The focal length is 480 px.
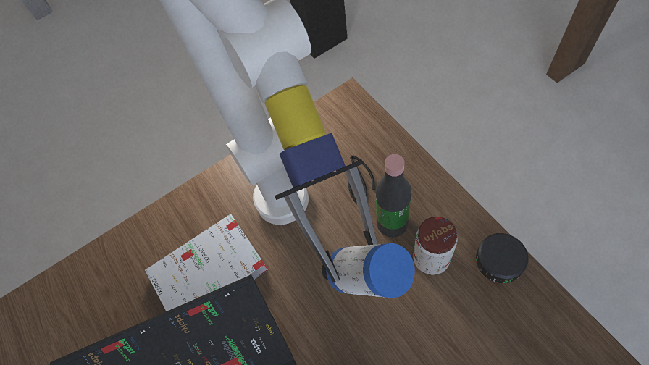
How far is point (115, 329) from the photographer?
2.914 ft

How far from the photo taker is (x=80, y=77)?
2402 millimetres

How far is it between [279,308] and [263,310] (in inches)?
4.84

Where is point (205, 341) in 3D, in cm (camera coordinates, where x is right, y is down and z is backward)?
(-18.7, 25.0, -74.9)

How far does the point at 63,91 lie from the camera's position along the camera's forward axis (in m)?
2.37

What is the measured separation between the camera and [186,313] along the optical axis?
71.8cm

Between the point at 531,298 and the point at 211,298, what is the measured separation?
1.785 ft

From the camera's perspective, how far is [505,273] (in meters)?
0.82

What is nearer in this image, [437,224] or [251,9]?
[251,9]

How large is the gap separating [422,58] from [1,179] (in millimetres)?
1991

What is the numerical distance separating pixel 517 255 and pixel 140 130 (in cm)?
183.8

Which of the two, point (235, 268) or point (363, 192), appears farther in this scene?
point (235, 268)

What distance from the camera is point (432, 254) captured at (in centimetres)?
78.4

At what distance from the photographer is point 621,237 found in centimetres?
172.1

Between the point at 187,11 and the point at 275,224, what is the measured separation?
1.583 ft

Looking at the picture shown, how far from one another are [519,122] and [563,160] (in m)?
0.23

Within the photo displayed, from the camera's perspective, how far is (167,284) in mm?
885

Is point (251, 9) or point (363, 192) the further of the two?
point (363, 192)

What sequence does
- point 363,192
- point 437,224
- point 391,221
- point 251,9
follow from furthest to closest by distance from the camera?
point 391,221, point 437,224, point 363,192, point 251,9

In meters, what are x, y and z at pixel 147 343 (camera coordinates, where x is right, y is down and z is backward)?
(-0.268, 0.244, -0.722)

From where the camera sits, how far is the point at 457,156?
1.95 meters

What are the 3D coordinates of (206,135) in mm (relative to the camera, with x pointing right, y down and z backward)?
(-531, -210, -2141)

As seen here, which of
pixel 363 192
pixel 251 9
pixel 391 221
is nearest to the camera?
pixel 251 9
